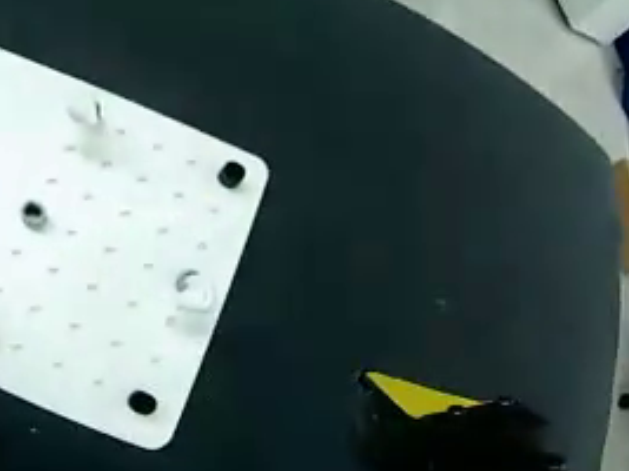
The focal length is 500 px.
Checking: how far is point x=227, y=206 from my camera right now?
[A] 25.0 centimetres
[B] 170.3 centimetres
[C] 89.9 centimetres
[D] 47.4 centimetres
A
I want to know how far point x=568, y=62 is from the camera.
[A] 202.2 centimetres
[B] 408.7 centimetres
A
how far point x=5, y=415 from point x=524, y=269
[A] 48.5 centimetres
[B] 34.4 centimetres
B
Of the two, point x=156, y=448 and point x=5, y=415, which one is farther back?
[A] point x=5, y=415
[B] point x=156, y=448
B
